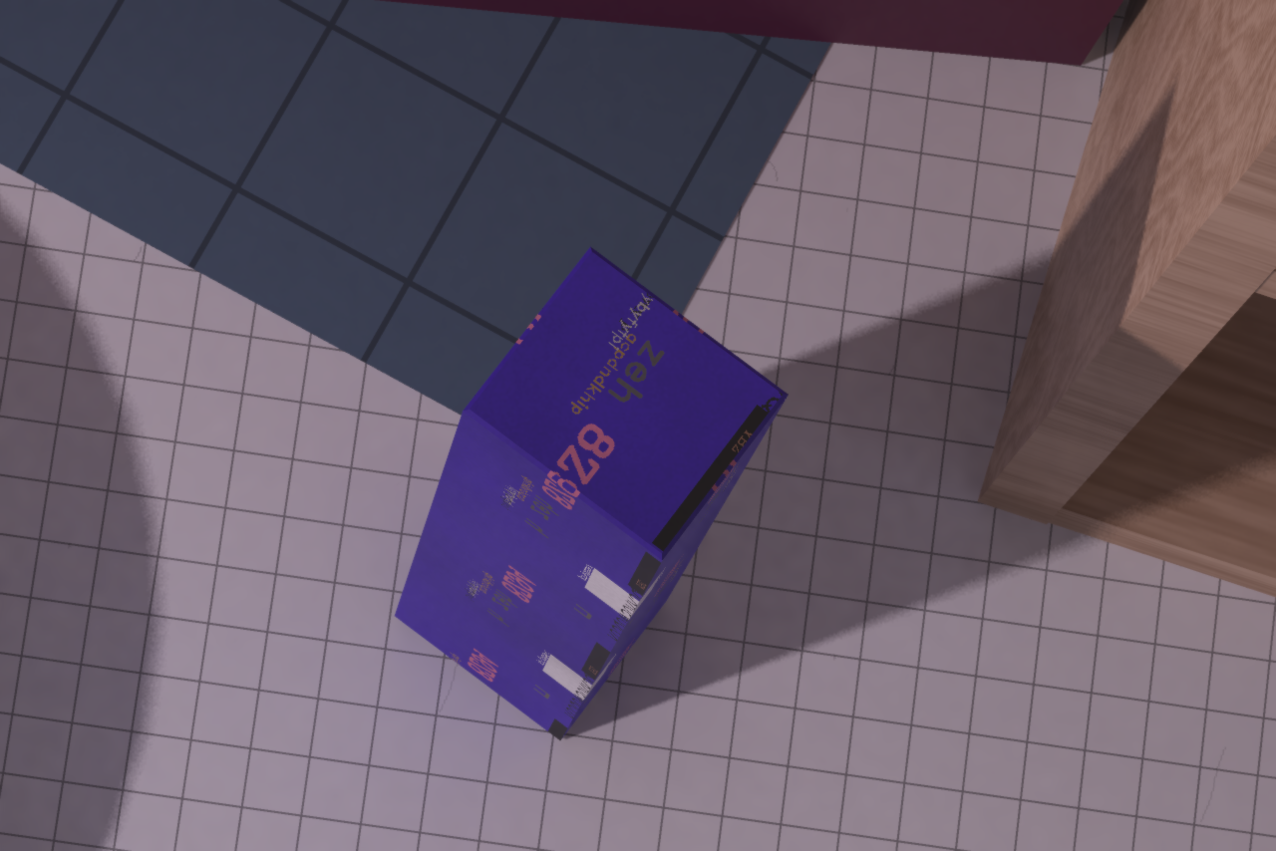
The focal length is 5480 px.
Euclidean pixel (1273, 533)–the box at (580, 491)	24 cm.
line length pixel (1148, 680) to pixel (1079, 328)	11 cm.
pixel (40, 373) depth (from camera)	114 cm.
